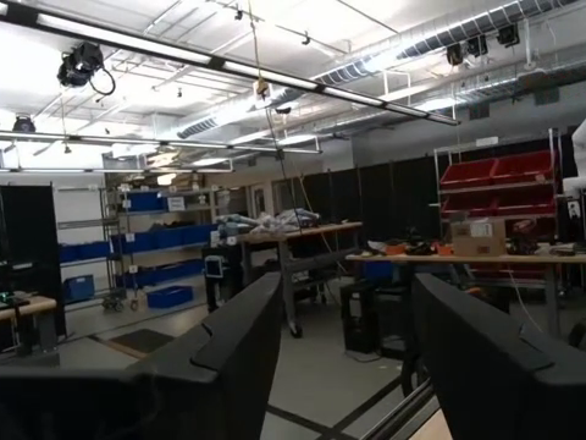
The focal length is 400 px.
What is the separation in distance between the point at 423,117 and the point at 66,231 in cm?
469.5

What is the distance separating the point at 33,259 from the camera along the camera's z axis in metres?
3.80

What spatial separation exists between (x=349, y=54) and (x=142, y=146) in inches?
126.48

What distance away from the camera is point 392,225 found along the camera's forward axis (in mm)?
4878

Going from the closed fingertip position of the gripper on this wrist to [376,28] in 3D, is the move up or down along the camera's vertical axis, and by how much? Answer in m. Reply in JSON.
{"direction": "up", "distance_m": 1.891}

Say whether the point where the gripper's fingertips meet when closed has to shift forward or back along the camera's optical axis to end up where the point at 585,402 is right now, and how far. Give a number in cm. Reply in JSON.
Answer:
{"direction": "back", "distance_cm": 6.2}

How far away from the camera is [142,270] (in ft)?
16.98

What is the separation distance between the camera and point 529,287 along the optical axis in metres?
2.75

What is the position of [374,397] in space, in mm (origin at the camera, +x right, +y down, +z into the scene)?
(503, 1096, 2395)

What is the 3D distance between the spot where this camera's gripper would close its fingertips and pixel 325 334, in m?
3.73

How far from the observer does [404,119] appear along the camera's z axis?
5.19m

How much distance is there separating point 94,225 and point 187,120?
186.7 cm

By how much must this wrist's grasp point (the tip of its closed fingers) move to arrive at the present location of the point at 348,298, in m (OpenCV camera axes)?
(0.449, 0.633, 3.146)

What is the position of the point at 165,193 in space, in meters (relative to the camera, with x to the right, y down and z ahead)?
(-1.742, -0.361, 5.544)

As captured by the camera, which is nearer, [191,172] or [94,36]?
[94,36]

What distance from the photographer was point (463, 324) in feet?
0.25

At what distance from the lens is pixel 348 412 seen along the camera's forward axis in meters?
2.27

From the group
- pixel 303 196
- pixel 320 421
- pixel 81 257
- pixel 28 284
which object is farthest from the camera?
pixel 303 196

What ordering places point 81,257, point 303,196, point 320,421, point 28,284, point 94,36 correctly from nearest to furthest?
point 320,421 < point 94,36 < point 28,284 < point 81,257 < point 303,196

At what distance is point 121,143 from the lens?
5554 mm

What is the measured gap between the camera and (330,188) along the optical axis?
5404mm

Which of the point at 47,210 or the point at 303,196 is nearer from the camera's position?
the point at 47,210

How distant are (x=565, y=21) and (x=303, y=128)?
10.750 ft

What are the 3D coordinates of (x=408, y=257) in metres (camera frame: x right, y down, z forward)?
(0.883, 0.284, 2.966)

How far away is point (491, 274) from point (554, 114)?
8.064 ft

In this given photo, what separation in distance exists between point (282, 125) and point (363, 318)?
3449 millimetres
